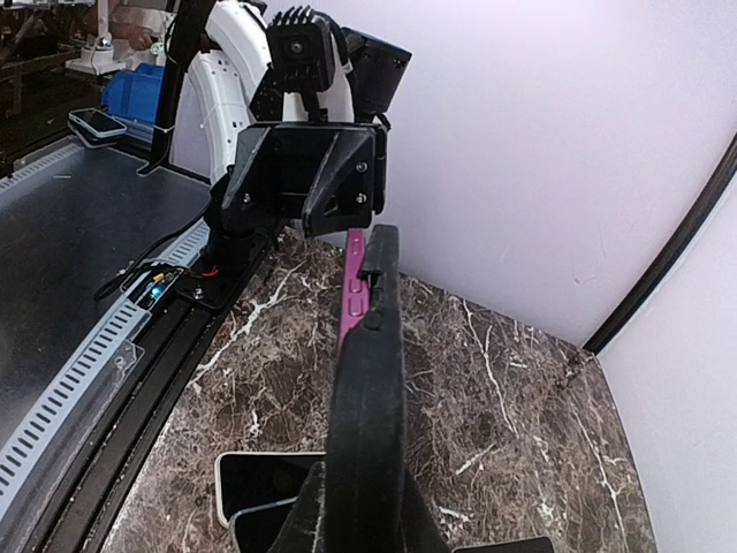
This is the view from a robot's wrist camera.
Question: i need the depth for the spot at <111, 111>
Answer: Estimated at 74.4cm.

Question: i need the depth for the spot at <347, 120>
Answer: Estimated at 26.2cm.

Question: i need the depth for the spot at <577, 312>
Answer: Estimated at 77.1cm.

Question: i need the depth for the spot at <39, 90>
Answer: Estimated at 239.5cm.

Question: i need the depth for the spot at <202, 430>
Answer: Estimated at 34.9cm.

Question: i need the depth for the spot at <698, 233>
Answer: Estimated at 58.8cm.

